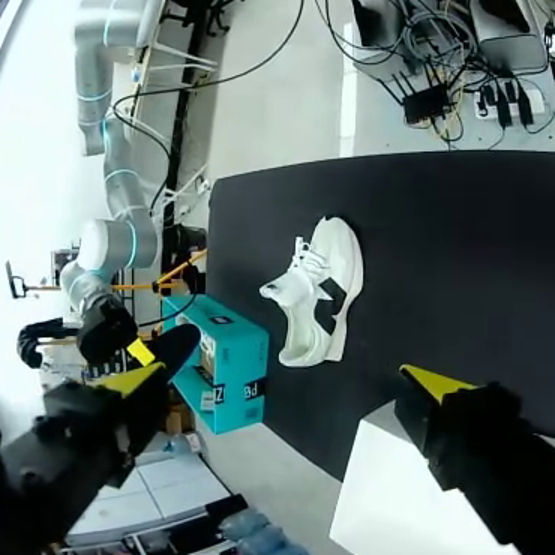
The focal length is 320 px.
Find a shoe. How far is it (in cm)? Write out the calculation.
Pixel: (323, 281)
Edge pixels: (289, 365), (331, 217)
Span in the image = √((331 − 289)² + (365 − 217)²) = 154 px
Physical span ≈ 28.2 cm
Distance = focal length × physical span / span in the image = 320 × 28.2 / 154 = 58.6 cm
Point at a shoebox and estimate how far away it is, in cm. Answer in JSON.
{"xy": [219, 380], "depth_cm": 71.6}
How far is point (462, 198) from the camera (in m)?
0.414
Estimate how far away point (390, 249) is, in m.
0.521
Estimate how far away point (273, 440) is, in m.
2.053
